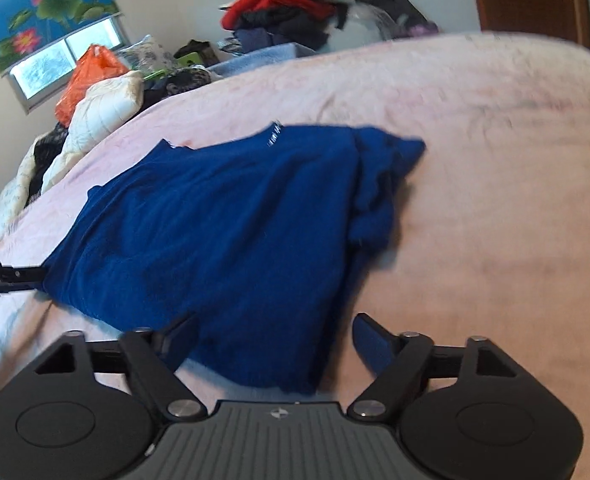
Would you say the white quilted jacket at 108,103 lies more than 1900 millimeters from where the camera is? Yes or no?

no

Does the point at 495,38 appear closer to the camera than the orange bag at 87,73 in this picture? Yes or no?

yes

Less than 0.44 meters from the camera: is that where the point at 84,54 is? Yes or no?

no

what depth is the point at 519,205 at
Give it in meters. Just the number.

0.177

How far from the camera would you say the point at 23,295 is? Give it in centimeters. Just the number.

31.1

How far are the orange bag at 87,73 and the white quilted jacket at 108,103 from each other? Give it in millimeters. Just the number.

449

